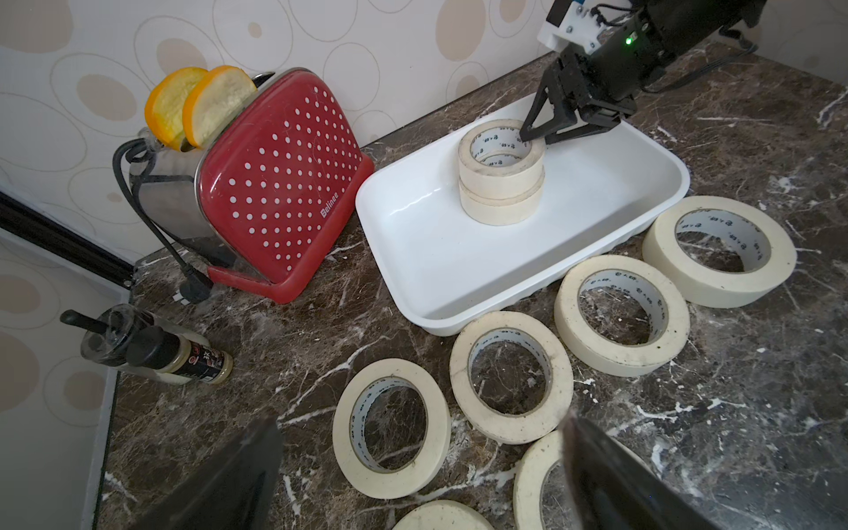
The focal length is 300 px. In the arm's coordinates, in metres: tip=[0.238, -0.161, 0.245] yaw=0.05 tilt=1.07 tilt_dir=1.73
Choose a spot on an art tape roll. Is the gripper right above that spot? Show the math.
Art tape roll: pixel (381, 482)
Spot straight below the gripper: (469, 463)
Offset right in the image ≈ -0.078 m
Offset up in the image ≈ -0.014 m
Image right, in the arm's axes = (cos(yaw), sin(yaw)) = (cos(0.05), sin(0.05)) = (0.999, 0.050)
Image up, in the arm's axes = (-sin(yaw), cos(yaw)) = (-0.050, 0.999)
Move = offset right × image right + offset up × image up = -0.078 × (0.999, 0.050) + (-0.014) × (-0.050, 0.999) = (-0.077, -0.018) m
Target = tip + move = (0.238, -0.161) + (-0.077, -0.018) = (0.161, -0.179) m
Distance to move = √((-0.077)² + (-0.018)²) = 0.079 m
Lined up (within 0.02 m)? 0.079 ≥ 0.02, so no
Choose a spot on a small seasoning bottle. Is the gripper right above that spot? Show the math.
Small seasoning bottle: pixel (160, 350)
Spot straight below the gripper: (469, 463)
Offset right in the image ≈ -0.308 m
Offset up in the image ≈ 0.093 m
Image right, in the arm's axes = (cos(yaw), sin(yaw)) = (cos(0.05), sin(0.05)) = (0.999, 0.050)
Image up, in the arm's axes = (-sin(yaw), cos(yaw)) = (-0.050, 0.999)
Move = offset right × image right + offset up × image up = -0.308 × (0.999, 0.050) + 0.093 × (-0.050, 0.999) = (-0.312, 0.078) m
Target = tip + move = (0.238, -0.161) + (-0.312, 0.078) = (-0.074, -0.083) m
Distance to move = √((-0.312)² + 0.078²) = 0.322 m
Lined up (within 0.02 m)? 0.322 ≥ 0.02, so no
